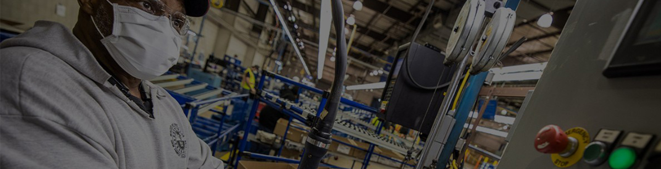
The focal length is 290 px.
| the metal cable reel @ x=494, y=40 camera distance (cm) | 79.2 |
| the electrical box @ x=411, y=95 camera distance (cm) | 146.2 |
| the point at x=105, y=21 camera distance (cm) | 63.0 |
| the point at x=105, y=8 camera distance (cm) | 62.9 |
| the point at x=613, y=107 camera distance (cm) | 46.4 |
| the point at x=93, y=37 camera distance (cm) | 62.7 |
